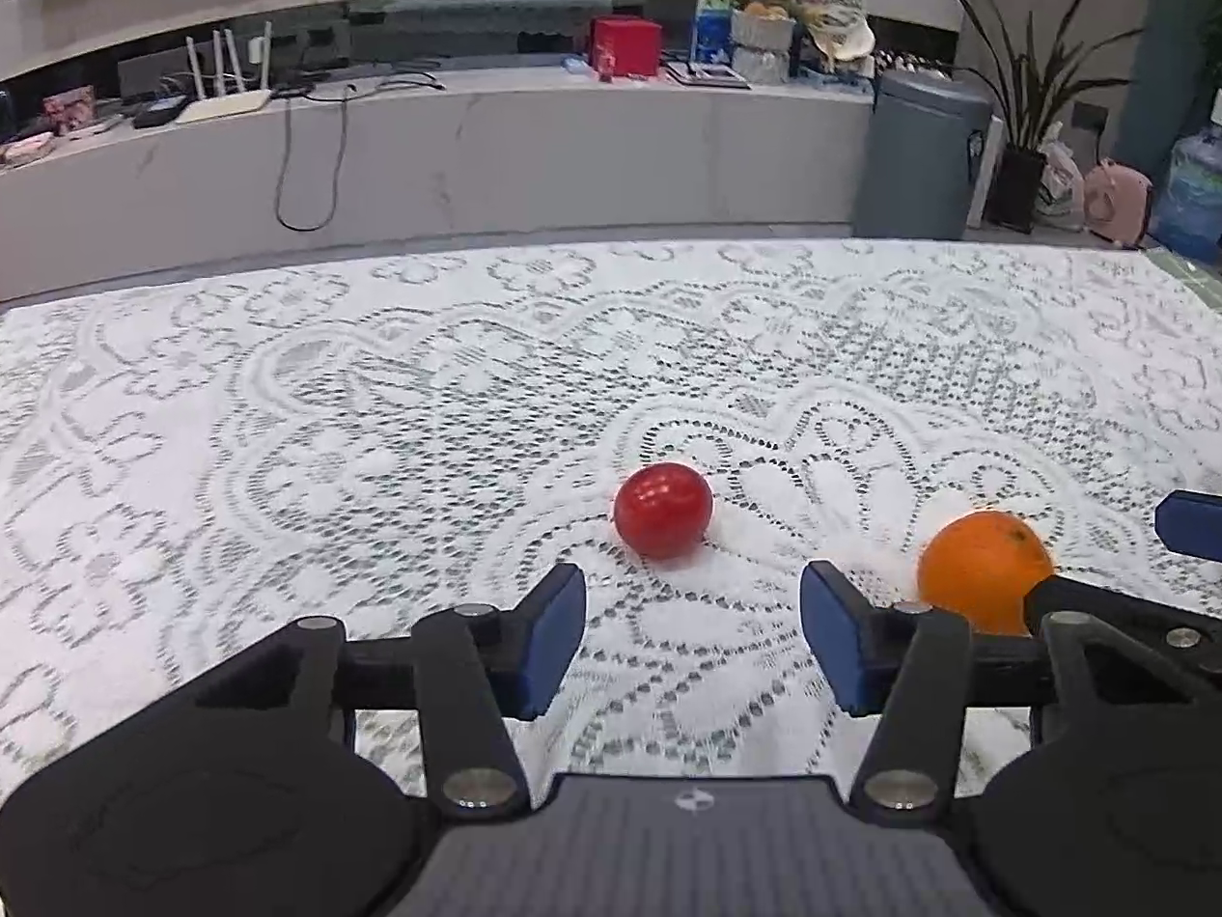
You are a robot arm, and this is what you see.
(1) Which horizontal direction does the orange @ (981, 566) take toward the small red tomato @ (665, 501) in this image, right or left?
A) right B) left
Solution: B) left
(2) Compared with 6.7 cm, is the small red tomato @ (665, 501) narrower?
A) No B) Yes
Solution: B) Yes
